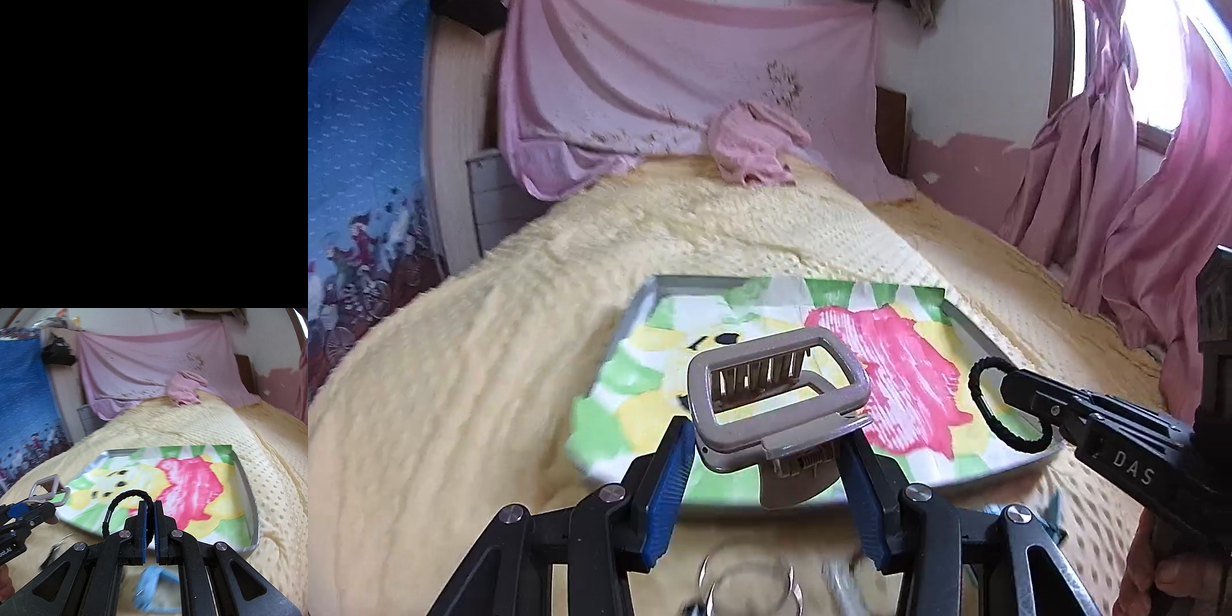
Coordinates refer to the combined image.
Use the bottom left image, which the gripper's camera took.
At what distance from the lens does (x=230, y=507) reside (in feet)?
0.689

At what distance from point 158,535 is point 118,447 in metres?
0.432

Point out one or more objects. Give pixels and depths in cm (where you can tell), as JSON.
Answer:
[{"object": "blue hair clip", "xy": [153, 592], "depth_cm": 10.0}, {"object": "black braided hair tie", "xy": [121, 498]}]

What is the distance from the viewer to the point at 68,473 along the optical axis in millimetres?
378

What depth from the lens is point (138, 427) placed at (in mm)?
649

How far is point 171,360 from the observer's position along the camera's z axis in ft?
4.069

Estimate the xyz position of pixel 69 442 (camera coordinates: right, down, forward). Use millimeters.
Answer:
(-803, -190, 1214)

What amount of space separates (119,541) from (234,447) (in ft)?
1.316

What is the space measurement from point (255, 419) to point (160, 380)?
0.908 metres

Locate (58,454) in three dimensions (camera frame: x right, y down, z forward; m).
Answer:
(-0.788, -0.072, 1.015)

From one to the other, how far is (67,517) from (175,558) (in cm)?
25.6

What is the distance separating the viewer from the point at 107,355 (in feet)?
4.083

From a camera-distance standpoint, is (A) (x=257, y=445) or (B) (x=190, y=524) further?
(A) (x=257, y=445)

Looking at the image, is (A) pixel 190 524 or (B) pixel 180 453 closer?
(A) pixel 190 524

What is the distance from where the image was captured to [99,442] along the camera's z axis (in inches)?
20.61

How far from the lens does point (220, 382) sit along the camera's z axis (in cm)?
120.8

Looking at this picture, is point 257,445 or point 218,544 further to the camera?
point 257,445

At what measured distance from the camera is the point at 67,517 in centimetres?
23.3
